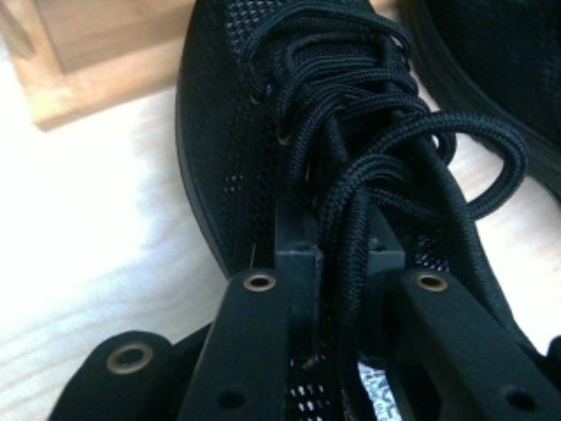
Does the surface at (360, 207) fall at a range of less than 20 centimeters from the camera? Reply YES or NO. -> YES.
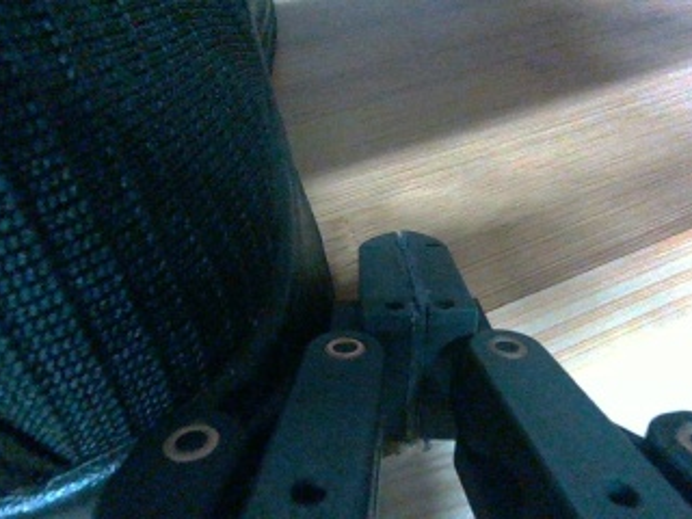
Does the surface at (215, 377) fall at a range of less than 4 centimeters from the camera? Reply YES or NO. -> NO.
